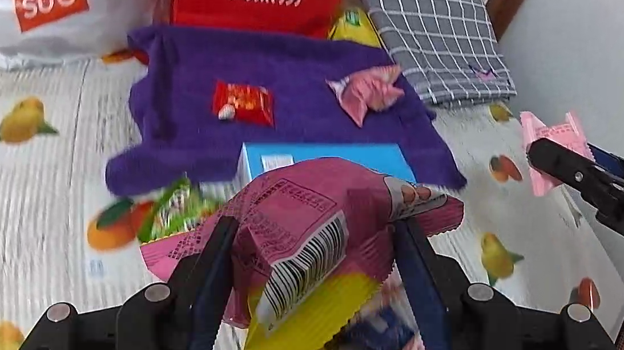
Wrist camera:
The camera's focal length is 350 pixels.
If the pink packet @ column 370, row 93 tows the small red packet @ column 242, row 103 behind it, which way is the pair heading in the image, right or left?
right
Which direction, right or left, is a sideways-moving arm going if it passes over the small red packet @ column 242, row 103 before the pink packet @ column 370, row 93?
right
